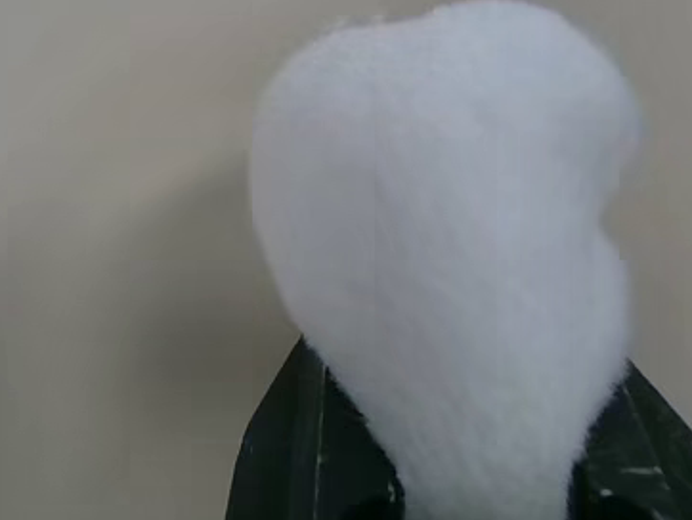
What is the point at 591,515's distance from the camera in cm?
6.1

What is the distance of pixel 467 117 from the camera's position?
2.49 inches

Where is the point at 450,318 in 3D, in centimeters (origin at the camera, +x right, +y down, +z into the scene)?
(0.8, 0.5, 6.1)

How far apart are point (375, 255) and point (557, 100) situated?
2.3 centimetres

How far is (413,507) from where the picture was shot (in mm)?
63

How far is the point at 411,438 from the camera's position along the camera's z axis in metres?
0.063

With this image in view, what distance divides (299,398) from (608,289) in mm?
30

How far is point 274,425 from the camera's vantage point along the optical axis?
0.218 ft

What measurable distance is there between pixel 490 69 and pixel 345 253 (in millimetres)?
21

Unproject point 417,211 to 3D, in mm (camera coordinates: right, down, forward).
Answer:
(6, -4, 61)

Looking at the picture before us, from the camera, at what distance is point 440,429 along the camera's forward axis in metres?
0.062

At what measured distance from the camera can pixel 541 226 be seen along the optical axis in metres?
0.063

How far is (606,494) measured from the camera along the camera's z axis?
0.060 metres

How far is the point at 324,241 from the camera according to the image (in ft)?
0.216

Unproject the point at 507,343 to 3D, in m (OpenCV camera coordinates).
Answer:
(0.013, 0.007, 0.061)
